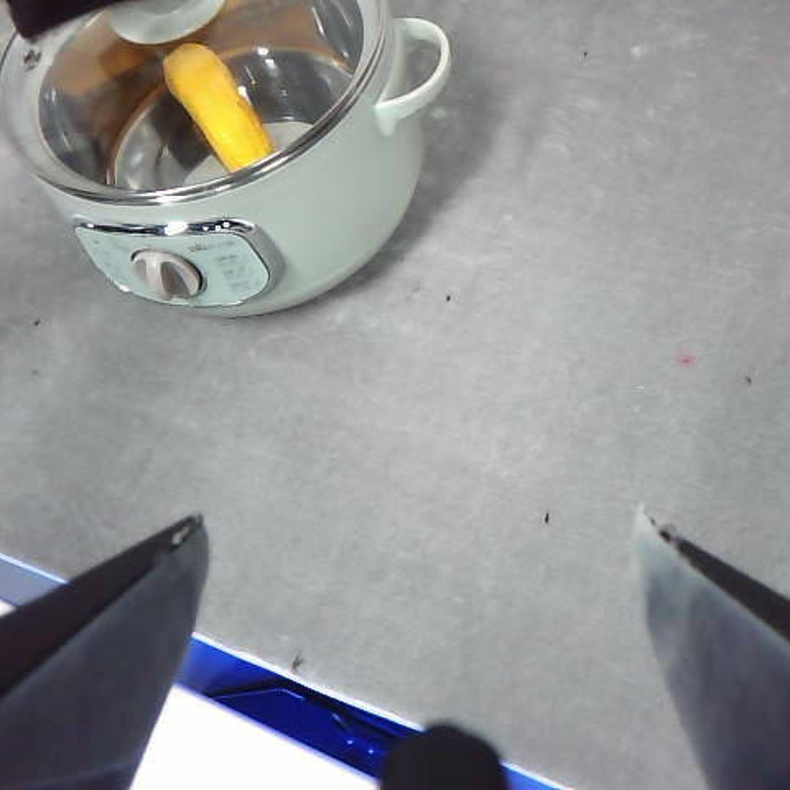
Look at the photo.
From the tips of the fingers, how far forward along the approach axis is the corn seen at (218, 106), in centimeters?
40.9 cm
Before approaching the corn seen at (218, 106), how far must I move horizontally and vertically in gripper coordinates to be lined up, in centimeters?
left 13.8 cm, up 7.1 cm
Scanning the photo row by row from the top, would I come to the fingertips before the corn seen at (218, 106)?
no
